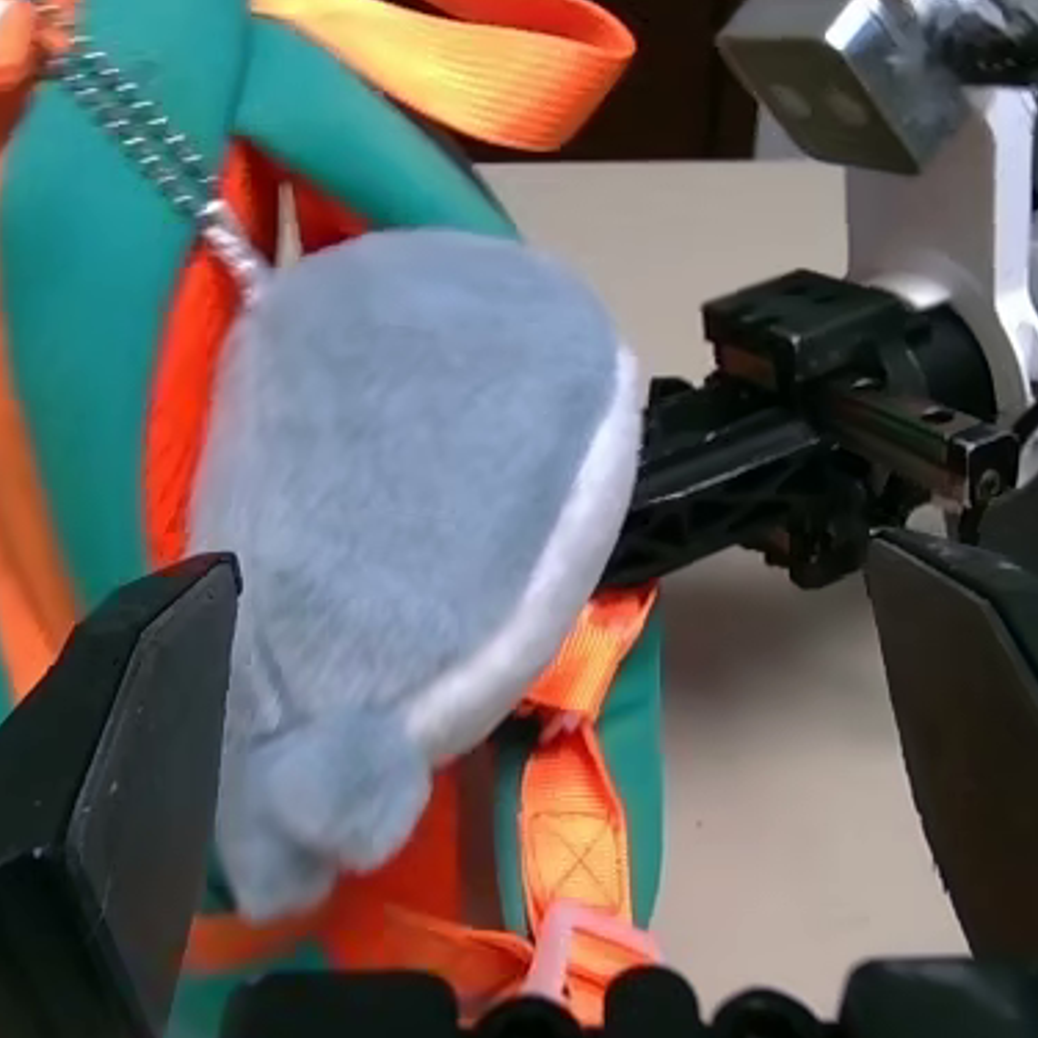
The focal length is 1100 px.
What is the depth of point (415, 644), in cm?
15.2
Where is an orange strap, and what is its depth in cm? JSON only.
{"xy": [512, 64], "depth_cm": 20.4}
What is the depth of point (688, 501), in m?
0.230
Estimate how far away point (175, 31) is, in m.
0.179
